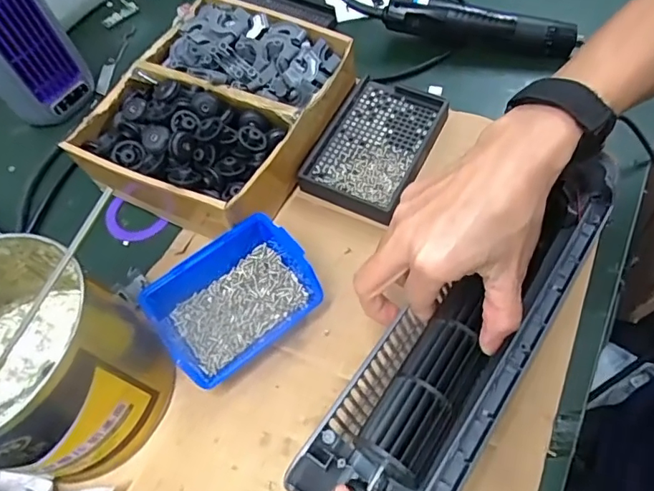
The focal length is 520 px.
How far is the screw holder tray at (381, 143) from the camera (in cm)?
48.8
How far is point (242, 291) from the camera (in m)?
0.37
